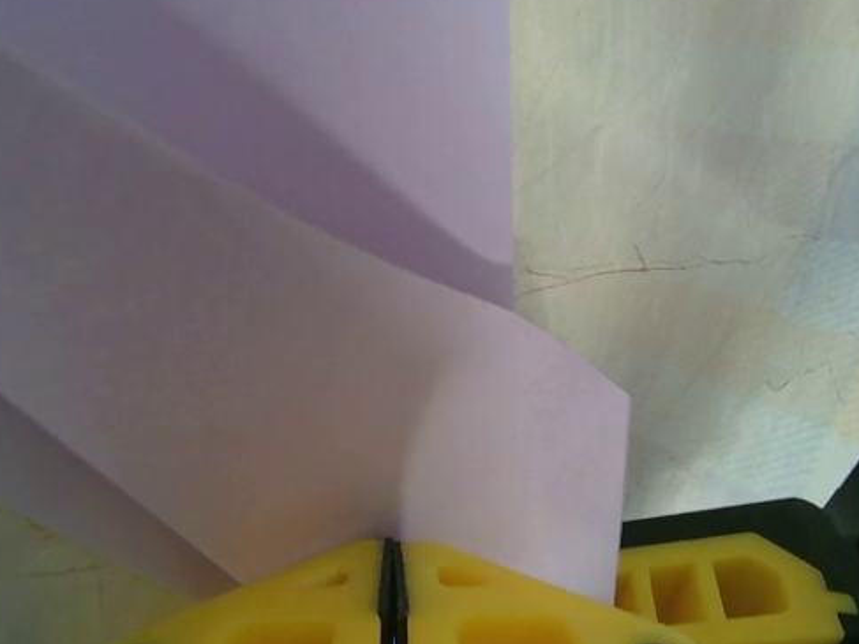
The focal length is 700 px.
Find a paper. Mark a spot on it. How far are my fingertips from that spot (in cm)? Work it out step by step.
Where the fingertips would meet: pixel (392, 576), depth: about 9.3 cm
Paper: pixel (281, 390), depth: about 8.1 cm
Ahead = object depth - fingertip depth = 8.1 - 9.3 = -1.2 cm
Right of the fingertips: about -1.3 cm
Down from the fingertips: about -2.6 cm
Total distance = sqrt(ahead^2 + right^2 + down^2) = sqrt((-1.2)^2 + (-1.3)^2 + (-2.6)^2) = 3.1 cm
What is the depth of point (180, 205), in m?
0.067
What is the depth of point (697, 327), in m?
0.159
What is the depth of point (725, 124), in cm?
13.4
